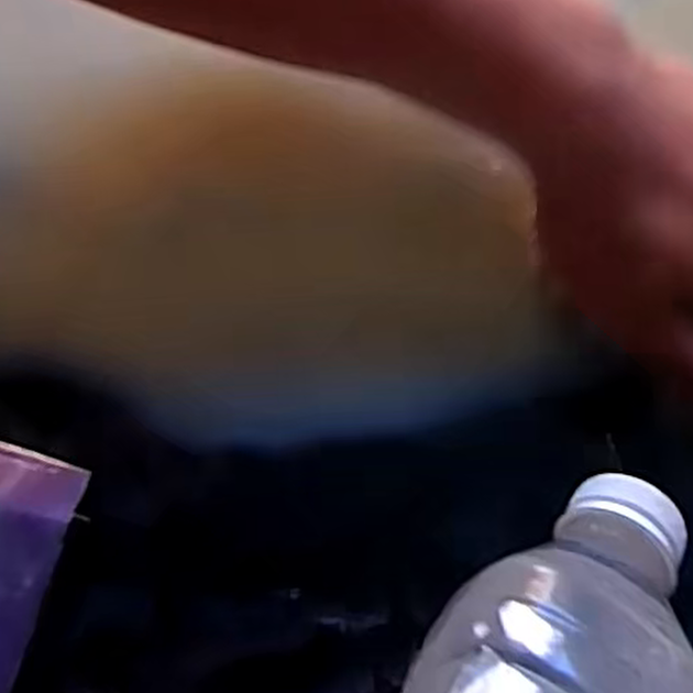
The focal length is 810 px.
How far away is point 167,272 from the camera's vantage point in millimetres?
301

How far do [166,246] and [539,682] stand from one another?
198mm

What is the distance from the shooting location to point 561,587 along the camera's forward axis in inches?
7.53

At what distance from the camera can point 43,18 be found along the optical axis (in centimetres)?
30.6

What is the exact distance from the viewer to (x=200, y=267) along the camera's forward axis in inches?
11.86

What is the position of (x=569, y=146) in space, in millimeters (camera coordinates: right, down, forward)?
(69, -64, 252)

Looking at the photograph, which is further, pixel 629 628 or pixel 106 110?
pixel 106 110

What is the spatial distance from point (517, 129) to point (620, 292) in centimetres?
6.2

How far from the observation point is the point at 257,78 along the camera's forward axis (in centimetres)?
30.8

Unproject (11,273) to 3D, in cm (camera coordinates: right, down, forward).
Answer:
(-12.6, -2.9, 29.5)

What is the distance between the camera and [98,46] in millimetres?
306

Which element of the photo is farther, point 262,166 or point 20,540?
point 262,166

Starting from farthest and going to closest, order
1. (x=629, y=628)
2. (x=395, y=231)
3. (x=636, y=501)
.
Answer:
(x=395, y=231) → (x=636, y=501) → (x=629, y=628)

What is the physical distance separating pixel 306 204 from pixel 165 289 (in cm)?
6.2

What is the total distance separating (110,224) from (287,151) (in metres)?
0.074

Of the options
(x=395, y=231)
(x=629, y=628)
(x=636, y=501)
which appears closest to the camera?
(x=629, y=628)

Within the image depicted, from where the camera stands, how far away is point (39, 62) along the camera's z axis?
30.6cm

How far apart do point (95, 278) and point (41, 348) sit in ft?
0.104

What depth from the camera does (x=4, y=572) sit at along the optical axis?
0.837 feet

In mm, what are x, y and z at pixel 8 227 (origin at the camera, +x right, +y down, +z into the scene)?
(-129, -47, 298)

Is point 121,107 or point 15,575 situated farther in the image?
point 121,107

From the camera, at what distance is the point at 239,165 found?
0.307m

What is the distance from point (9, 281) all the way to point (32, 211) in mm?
28
